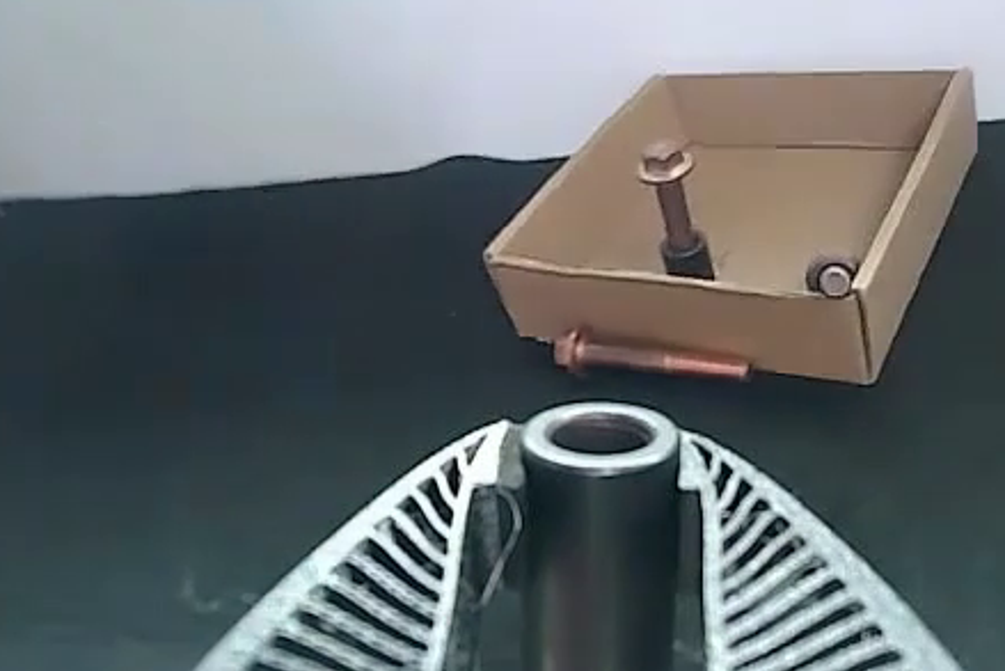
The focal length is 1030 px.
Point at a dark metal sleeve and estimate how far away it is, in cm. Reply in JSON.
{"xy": [600, 461], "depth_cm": 12.1}
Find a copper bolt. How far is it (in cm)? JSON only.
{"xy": [575, 351], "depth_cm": 40.0}
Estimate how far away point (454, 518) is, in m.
0.113
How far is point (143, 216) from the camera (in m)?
0.617
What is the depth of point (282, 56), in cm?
57.9
